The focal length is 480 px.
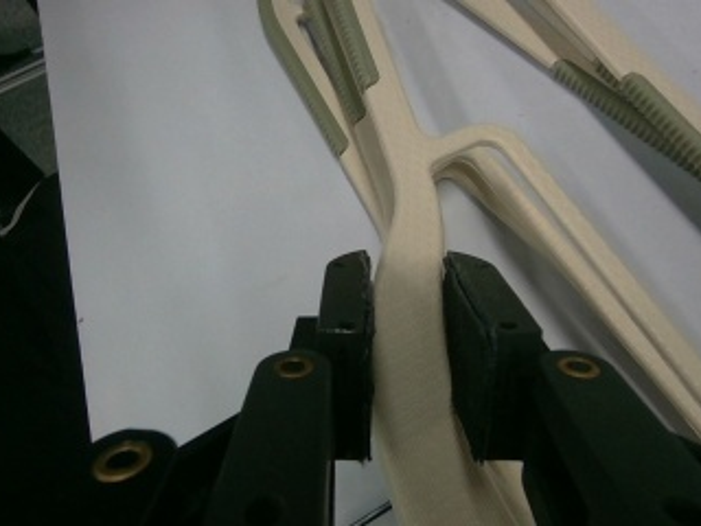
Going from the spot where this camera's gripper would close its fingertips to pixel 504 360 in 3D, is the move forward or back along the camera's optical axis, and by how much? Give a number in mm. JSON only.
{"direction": "back", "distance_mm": 40}

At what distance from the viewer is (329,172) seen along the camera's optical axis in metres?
0.165

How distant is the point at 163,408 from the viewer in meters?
0.148

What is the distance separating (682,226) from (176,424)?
16.1 centimetres

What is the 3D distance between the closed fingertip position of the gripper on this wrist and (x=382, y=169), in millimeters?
35

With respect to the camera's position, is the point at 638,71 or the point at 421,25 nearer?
the point at 638,71

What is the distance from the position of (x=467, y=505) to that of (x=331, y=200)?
4.11 inches

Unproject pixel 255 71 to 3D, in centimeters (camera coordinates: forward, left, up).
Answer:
(18.7, 3.7, 7.5)

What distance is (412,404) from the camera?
87mm

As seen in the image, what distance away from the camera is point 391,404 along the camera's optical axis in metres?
0.087

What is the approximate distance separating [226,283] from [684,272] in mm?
138

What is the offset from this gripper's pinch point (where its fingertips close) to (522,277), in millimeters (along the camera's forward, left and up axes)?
(17, -35, 3)

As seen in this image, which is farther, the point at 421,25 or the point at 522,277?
the point at 421,25

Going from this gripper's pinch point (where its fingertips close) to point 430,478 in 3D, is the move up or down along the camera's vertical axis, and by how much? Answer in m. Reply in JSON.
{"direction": "down", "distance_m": 0.032}

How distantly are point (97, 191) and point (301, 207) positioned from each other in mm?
82

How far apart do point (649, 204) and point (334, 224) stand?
9.7cm

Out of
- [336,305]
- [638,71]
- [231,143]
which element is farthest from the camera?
[231,143]

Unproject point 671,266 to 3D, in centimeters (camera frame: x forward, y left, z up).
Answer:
(13.2, -9.1, -0.1)

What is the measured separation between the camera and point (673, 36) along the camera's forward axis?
6.14 inches

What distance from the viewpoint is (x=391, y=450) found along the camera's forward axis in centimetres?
8.7

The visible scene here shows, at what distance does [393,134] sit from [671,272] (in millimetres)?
88

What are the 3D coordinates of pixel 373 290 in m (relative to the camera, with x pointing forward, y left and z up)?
(0.095, -0.005, -0.005)

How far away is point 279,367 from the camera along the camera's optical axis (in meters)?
0.070

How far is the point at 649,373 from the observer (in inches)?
4.06

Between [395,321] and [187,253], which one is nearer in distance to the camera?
[395,321]

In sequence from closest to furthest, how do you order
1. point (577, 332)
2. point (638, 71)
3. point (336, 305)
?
point (336, 305)
point (577, 332)
point (638, 71)

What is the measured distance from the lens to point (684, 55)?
0.501 ft
